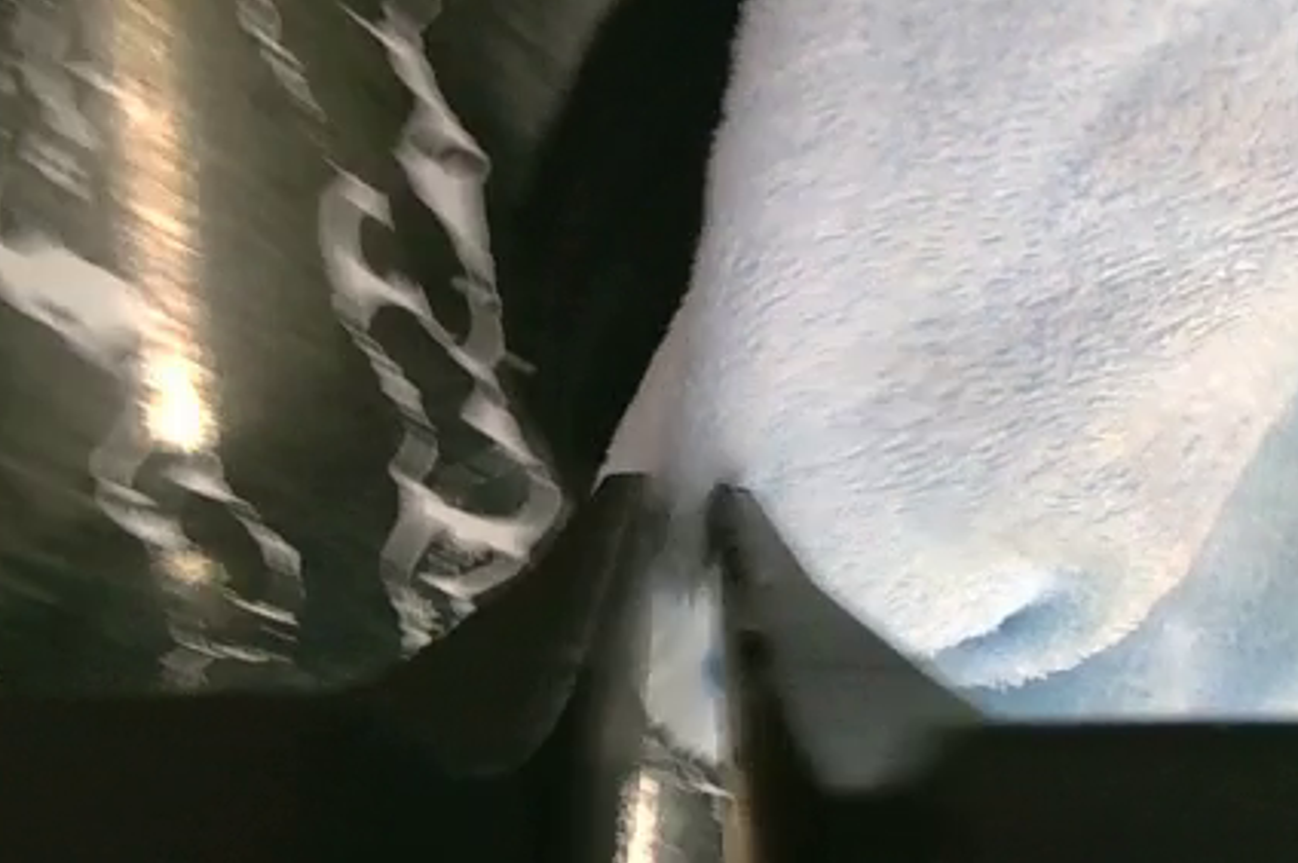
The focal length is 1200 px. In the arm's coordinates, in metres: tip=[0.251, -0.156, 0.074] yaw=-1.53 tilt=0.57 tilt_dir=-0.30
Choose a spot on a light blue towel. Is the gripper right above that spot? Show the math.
Light blue towel: pixel (1174, 316)
Where the gripper would land: (666, 495)
Offset right in the picture ≈ 0.079 m
Offset up in the picture ≈ 0.017 m
Picture right, in the arm's axes = (cos(yaw), sin(yaw)) = (cos(-1.53), sin(-1.53)) = (0.041, -0.999)
Picture up, in the arm's axes = (-sin(yaw), cos(yaw)) = (0.999, 0.041)
Move = offset right * picture right + offset up * picture up = 0.079 * (0.041, -0.999) + 0.017 * (0.999, 0.041) = (0.020, -0.078) m
Goal = tip + move = (0.251, -0.156) + (0.020, -0.078) = (0.271, -0.234) m
Length of the move = sqrt(0.020^2 + (-0.078)^2) = 0.081 m
Lined up (within 0.02 m)? 0.081 >= 0.02, so no
